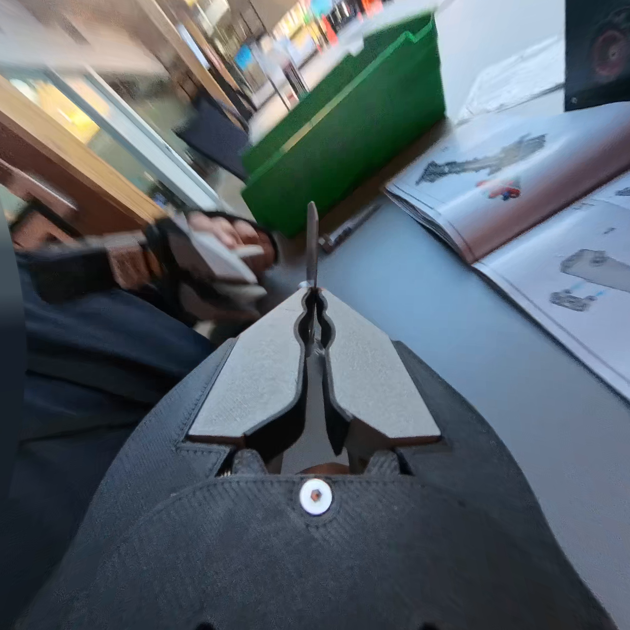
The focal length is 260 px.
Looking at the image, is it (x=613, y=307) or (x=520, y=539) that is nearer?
(x=520, y=539)

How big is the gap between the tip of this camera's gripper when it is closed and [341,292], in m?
0.127

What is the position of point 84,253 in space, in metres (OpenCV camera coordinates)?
(-0.186, -0.049, 0.213)

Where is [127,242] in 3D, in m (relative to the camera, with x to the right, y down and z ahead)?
(-0.175, -0.068, 0.246)

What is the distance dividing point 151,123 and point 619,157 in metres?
6.242

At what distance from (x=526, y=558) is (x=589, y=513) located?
0.370ft

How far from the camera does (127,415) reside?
0.883ft

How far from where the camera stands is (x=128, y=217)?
0.824 metres

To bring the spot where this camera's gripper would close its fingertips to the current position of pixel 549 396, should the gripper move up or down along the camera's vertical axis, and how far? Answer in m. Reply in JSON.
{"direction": "down", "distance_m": 0.056}

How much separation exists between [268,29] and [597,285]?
20.221 ft

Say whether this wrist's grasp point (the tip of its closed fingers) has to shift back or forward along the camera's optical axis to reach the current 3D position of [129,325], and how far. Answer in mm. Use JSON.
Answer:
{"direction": "forward", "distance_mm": 171}

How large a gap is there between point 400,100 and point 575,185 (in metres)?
0.231

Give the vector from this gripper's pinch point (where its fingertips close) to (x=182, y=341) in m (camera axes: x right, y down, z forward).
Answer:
(-0.176, 0.050, 0.199)

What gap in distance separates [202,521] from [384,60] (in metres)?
0.401

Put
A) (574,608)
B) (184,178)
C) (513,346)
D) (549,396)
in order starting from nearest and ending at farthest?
(574,608)
(549,396)
(513,346)
(184,178)

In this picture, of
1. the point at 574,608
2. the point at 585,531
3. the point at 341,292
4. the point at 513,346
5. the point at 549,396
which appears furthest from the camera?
the point at 341,292

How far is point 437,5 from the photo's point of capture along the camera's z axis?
2.074ft

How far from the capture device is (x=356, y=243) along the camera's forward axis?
30.6cm

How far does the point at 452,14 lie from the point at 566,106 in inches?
20.93

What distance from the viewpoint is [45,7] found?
321.0 cm

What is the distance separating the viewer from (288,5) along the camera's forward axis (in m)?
4.108

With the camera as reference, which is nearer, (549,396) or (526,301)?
(549,396)

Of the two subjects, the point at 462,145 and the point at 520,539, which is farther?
the point at 462,145

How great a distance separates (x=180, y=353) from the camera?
33.7 centimetres

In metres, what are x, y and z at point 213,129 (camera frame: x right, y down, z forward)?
(-0.470, -0.859, 1.224)

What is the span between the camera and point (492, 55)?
13.95 inches

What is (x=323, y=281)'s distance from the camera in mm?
305
